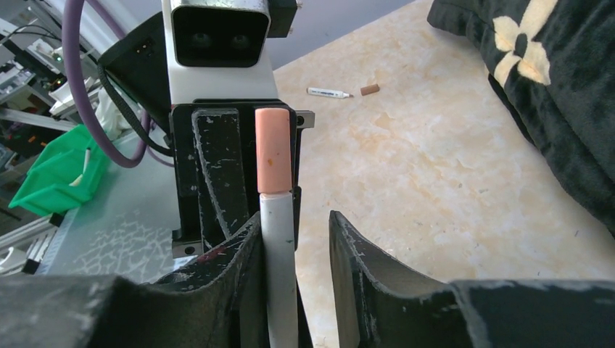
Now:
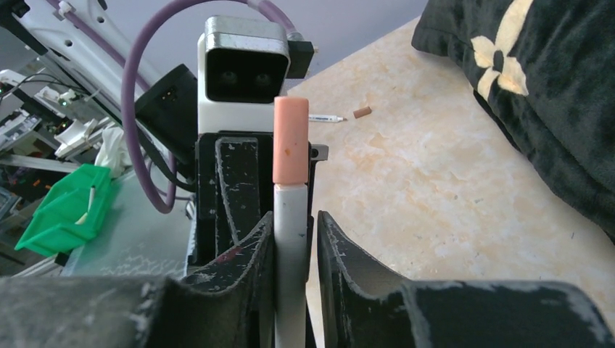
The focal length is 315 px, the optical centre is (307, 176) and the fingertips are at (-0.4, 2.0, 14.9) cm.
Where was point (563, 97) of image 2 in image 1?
[589, 90]
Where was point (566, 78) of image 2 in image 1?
[596, 70]
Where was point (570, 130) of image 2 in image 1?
[592, 126]
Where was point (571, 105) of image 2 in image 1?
[597, 99]
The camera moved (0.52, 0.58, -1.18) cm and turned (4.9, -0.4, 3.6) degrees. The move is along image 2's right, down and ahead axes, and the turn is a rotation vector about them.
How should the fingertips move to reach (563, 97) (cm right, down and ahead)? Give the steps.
Same point in image 1: (589, 90)
Lens distortion: small
Without the rotation = (589, 90) rotated by (-4.9, 0.4, -3.6) degrees = (582, 101)
Shift in x = 582 - 563 = 19 px
Pixels from centre = 582 - 307 = 275 px
Depth = (focal length · move right - pixels from centre · move ahead) / shift = (315 · 0.52 - 275 · (-1.18)) / 19 = (163.8 - (-324.5)) / 19 = 488.3 / 19 = 25.7 cm
Right of the camera ≈ 21.2 cm
Down from the camera ≈ -6.5 cm
From the fingertips = (right, down, depth) - fingertips = (21.2, -6.5, 25.7) - (-0.4, 2.0, 14.9) = (21.6, -8.5, 10.8) cm
Would the fingertips close on that exact spot? no
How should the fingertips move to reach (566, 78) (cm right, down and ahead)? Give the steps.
Same point in image 1: (596, 70)
Lens distortion: small
Without the rotation = (596, 70) rotated by (-4.9, 0.4, -3.6) degrees = (586, 81)
Shift in x = 586 - 566 = 20 px
Pixels from centre = 586 - 307 = 279 px
Depth = (focal length · move right - pixels from centre · move ahead) / shift = (315 · 0.52 - 279 · (-1.18)) / 20 = (163.8 - (-329.22)) / 20 = 493.02 / 20 = 24.7 cm
Right of the camera ≈ 20.7 cm
Down from the camera ≈ -7.7 cm
From the fingertips = (right, down, depth) - fingertips = (20.7, -7.7, 24.7) - (-0.4, 2.0, 14.9) = (21.1, -9.7, 9.8) cm
Would the fingertips close on that exact spot? no
